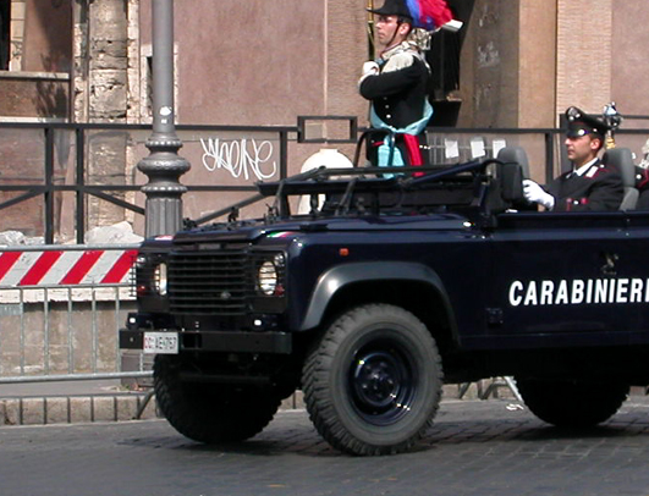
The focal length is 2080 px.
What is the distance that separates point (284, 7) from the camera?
91.7 ft

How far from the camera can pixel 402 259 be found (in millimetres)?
11586

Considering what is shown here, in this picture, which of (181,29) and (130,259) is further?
(181,29)

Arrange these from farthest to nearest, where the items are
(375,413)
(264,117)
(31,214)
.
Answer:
1. (264,117)
2. (31,214)
3. (375,413)

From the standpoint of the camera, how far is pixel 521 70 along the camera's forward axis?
96.8 ft

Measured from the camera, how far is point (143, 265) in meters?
12.5

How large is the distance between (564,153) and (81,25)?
1633 centimetres

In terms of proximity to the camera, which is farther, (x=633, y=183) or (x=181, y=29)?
(x=181, y=29)

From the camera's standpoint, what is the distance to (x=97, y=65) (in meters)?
34.3

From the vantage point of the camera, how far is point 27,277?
15525mm

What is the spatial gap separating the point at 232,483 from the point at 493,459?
1.72m

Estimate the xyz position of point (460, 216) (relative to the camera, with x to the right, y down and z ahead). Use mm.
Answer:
(781, -179, 11945)

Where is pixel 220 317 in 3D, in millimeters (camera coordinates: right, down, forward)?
(-585, 389, 11729)

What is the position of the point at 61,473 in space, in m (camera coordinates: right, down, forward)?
(-1.45, 1.25, 11.54)

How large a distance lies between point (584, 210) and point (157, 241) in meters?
2.56

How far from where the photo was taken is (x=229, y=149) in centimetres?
2196

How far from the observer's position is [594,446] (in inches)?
492

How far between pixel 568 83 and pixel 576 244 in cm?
1746

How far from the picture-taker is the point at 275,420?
14563 mm

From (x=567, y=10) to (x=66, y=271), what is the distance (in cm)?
1498

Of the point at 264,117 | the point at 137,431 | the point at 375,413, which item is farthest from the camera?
the point at 264,117

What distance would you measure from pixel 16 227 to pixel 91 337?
16.1 ft
